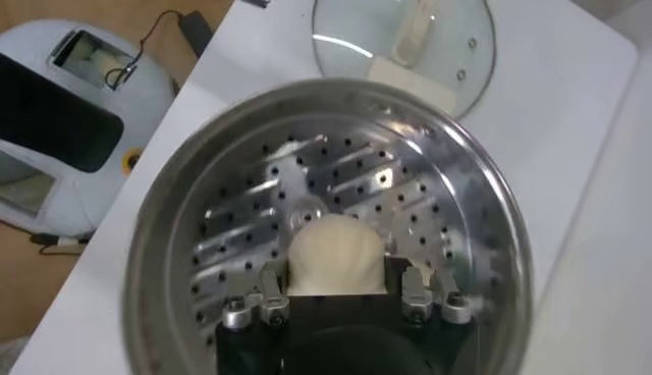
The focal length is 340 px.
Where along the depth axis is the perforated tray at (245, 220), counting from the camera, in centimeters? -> Depth: 30.6 centimeters.
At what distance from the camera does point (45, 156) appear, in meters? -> It's roughly 0.879 meters from the lens.
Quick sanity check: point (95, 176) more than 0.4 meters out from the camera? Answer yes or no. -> Yes.
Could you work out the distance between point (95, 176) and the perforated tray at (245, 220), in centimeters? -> About 80.9 centimeters, straight-line.
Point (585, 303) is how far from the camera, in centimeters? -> 46.7 centimeters.
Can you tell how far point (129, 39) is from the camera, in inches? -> Around 45.7 inches.
